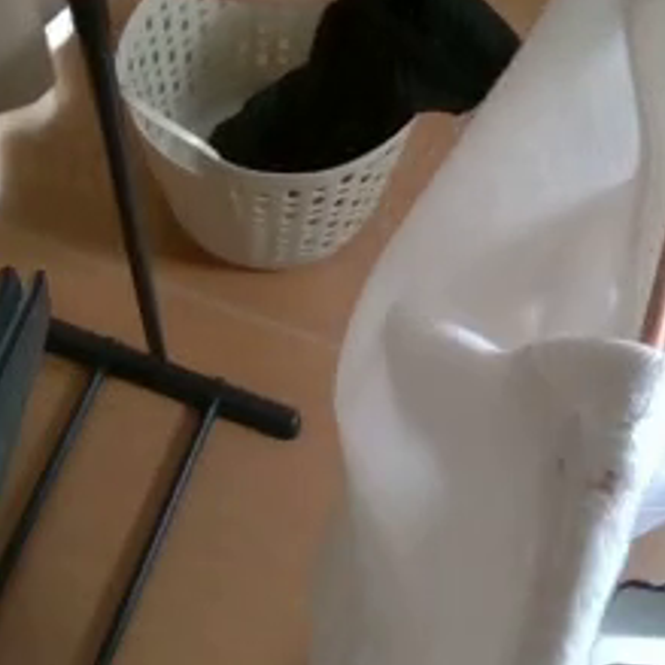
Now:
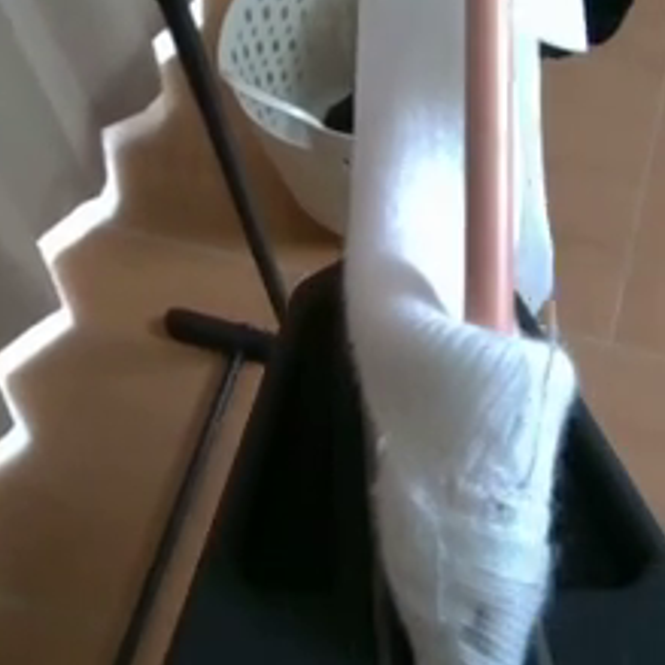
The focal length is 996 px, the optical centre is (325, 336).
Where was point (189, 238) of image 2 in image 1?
[64, 241]
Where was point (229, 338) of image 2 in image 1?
[93, 351]
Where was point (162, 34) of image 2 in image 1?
[56, 24]
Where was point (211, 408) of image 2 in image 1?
[68, 421]
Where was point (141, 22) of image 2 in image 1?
[36, 7]
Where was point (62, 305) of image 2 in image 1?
out of view
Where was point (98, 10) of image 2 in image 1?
out of view
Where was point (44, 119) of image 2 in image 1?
out of view
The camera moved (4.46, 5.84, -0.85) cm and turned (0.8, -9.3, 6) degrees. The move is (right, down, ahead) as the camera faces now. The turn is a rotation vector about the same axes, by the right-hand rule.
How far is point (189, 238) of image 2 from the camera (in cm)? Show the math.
In image 1: (64, 241)
Lens distortion: small
With the camera's turn undone = (64, 241) rotated by (-0.8, 9.3, -6) degrees = (224, 276)
Shift in y = 276 - 238 = 38 px
Pixels from centre = 276 - 336 = -60 px
Depth = (focal length × move down - pixels from centre × move ahead) / shift = (996 × 5.84 - (-60) × (-0.85)) / 38 = (5816.64 - 51) / 38 = 5765.64 / 38 = 151.7 cm
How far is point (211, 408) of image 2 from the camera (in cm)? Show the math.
In image 1: (68, 421)
Lens distortion: small
With the camera's turn undone = (68, 421) rotated by (-0.8, 9.3, -6) degrees = (245, 450)
Shift in y = 450 - 408 = 42 px
Pixels from centre = 450 - 336 = 114 px
Depth = (focal length × move down - pixels from centre × move ahead) / shift = (996 × 5.84 - 114 × (-0.85)) / 42 = (5816.64 - (-96.9)) / 42 = 5913.54 / 42 = 140.8 cm
